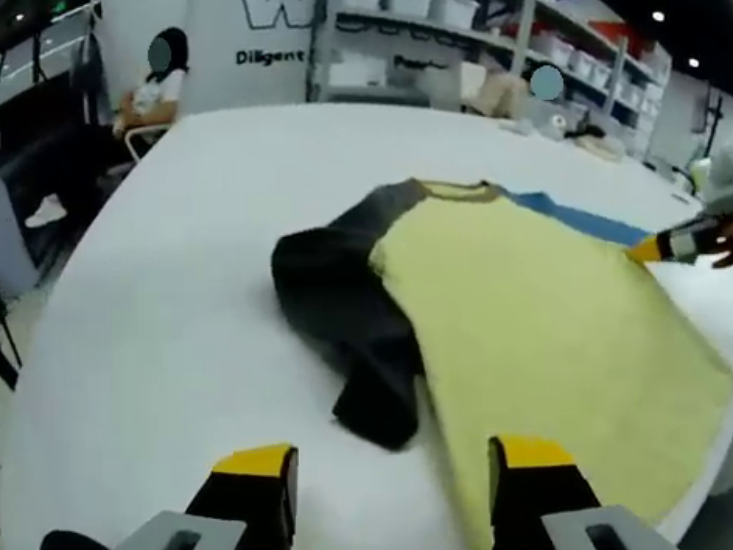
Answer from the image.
Q: Need depth of the wide white table at (165, 307) from the camera. Roughly is fine.
A: 21 centimeters.
Q: From where the camera is, is the shirt at (539, 323) the more distant one compared to the dark sleeve at (352, 323)? Answer yes or no.
A: Yes.
Q: The dark sleeve at (352, 323) and the wide white table at (165, 307): distance? Roughly is fine.
A: 15 centimeters.
Q: Say the depth of the surface at (256, 365). Roughly is fine.
A: 19 centimeters.
Q: Is the surface at (251, 195) nearer the camera than the surface at (213, 119) is? Answer yes or no.
A: Yes.
